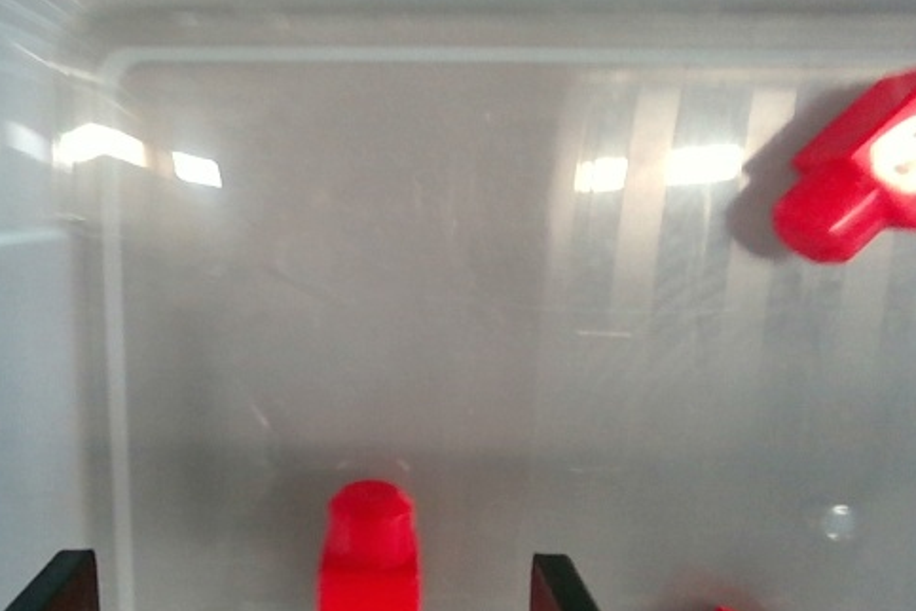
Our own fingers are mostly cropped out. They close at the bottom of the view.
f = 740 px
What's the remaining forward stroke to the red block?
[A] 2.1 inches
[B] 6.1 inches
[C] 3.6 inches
A
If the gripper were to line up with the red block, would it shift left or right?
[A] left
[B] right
B
